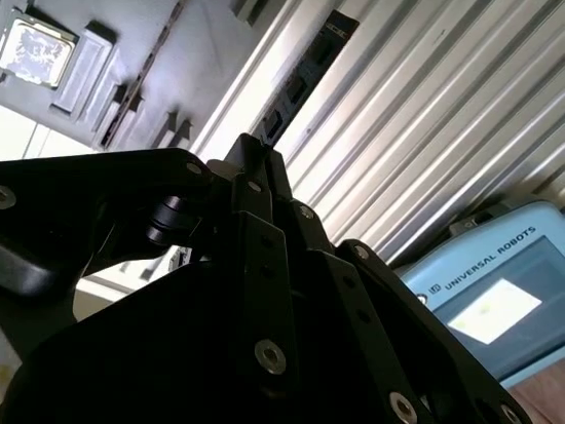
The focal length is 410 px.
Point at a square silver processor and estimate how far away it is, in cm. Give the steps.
Position in the image: (34, 49)
Edge pixels: (22, 79), (46, 24)
Span in the image = sqrt((46 - 22)^2 + (79 - 24)^2) = 60 px
Actual span ≈ 3.6 cm
Depth = focal length * actual span / span in the image = 410 * 3.6 / 60 = 24.6 cm
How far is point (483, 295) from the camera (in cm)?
34.1
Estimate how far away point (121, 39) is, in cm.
23.6
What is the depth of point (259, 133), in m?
0.159
